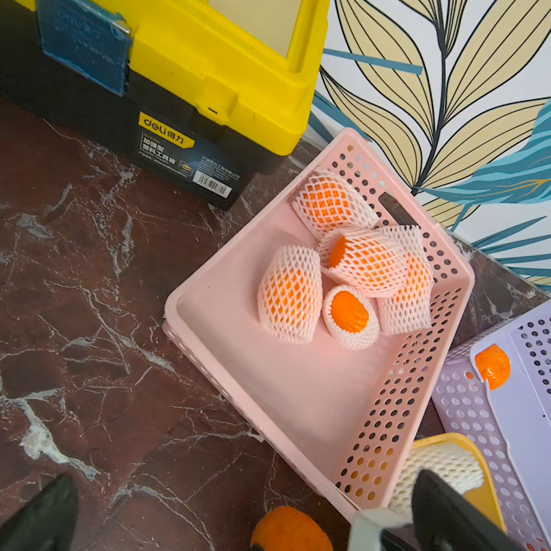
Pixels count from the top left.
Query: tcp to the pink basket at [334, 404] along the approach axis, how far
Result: The fingertips would come level with the pink basket at [334, 404] after a forward move of 9.3 in.
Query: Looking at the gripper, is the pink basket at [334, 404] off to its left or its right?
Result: The side of the gripper that the pink basket at [334, 404] is on is the right.
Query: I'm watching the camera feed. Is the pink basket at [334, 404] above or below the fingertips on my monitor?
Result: In the picture, the pink basket at [334, 404] is above the fingertips.
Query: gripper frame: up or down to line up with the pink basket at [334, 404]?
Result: To aim directly at the pink basket at [334, 404], the end effector must shift, in its own frame, down.
